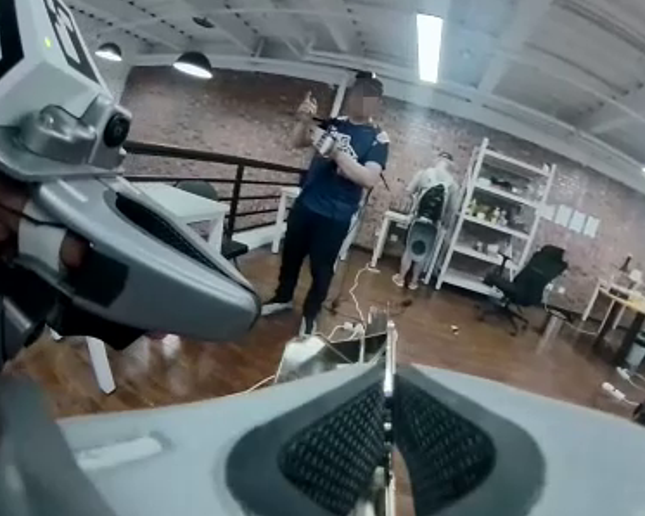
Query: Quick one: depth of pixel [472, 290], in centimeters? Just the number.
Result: 311.8
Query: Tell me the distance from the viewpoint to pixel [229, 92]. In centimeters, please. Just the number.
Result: 442.1
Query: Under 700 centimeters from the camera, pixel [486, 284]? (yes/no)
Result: Yes
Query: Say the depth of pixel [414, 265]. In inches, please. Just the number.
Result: 121.9
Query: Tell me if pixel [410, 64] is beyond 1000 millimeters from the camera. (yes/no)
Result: Yes
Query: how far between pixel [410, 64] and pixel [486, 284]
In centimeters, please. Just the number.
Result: 349.5
